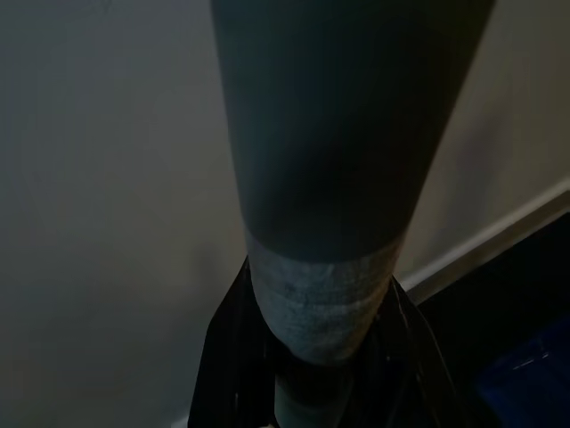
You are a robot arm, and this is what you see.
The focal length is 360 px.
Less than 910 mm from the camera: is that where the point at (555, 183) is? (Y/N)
Y
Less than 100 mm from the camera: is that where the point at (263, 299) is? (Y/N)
Y
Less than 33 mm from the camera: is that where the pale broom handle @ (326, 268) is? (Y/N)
N
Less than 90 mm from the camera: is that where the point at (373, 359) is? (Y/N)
Y
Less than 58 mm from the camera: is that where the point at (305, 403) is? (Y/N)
N
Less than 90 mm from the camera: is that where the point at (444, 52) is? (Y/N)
Y
